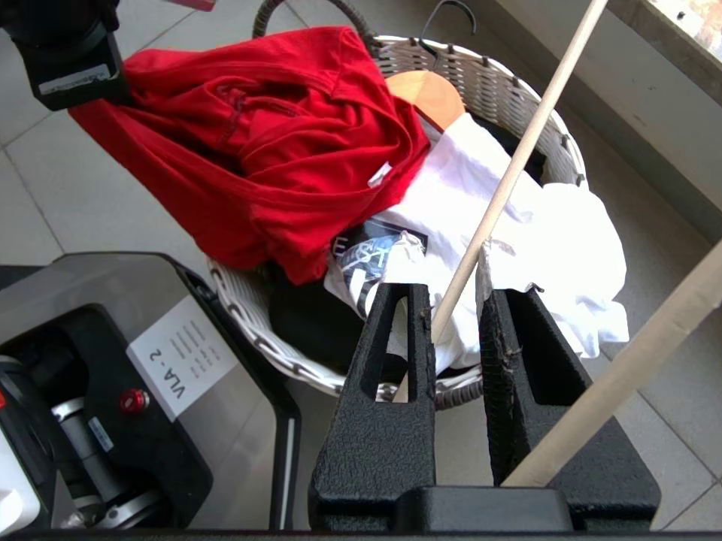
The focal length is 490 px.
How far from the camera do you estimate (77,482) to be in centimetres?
46.5

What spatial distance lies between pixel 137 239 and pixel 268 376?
0.499m

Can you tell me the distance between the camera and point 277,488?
49.8 cm

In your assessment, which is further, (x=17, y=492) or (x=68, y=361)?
(x=68, y=361)

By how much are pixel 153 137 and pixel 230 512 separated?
0.376 m

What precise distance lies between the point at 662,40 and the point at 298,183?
1.624 ft

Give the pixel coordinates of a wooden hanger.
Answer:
[427, 94]

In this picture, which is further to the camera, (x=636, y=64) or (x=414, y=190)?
(x=636, y=64)

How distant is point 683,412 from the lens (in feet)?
2.124

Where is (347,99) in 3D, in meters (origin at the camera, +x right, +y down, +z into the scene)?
(-0.007, -0.104, 0.302)

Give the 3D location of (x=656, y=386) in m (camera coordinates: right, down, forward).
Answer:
(0.427, 0.169, 0.674)

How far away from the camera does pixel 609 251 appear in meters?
0.360

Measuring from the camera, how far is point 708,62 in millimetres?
491

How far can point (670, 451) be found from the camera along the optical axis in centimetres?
64.2

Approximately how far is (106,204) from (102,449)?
20.38 inches

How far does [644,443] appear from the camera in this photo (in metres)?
0.656

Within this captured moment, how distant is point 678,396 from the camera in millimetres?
653
